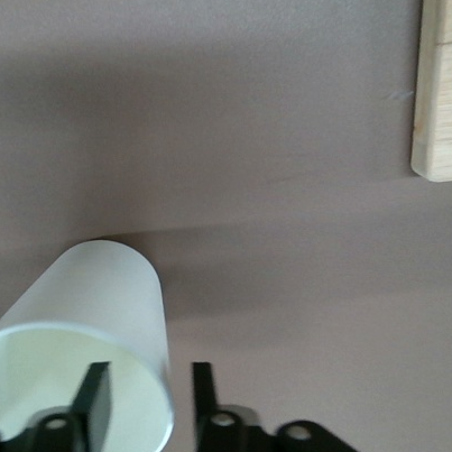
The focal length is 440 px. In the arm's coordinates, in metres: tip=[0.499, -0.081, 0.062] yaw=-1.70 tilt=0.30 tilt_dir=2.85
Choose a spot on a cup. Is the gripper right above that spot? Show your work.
Cup: pixel (92, 308)
Where the gripper would land: (150, 385)
Gap right in the image ~ -0.018 m
Gap up in the image ~ 0.035 m
Image right, in the arm's axes = (cos(yaw), sin(yaw)) = (cos(-1.70), sin(-1.70)) = (-0.129, -0.992)
Image up, in the arm's axes = (-sin(yaw), cos(yaw)) = (0.992, -0.129)
Move = gap right * image right + gap up * image up = -0.018 * (-0.129, -0.992) + 0.035 * (0.992, -0.129) = (0.037, 0.013) m
Goal = tip + move = (0.499, -0.081) + (0.037, 0.013) = (0.536, -0.068) m
Distance to move = sqrt(0.037**2 + 0.013**2) = 0.039 m
Lined up (within 0.02 m)? 0.039 >= 0.02, so no
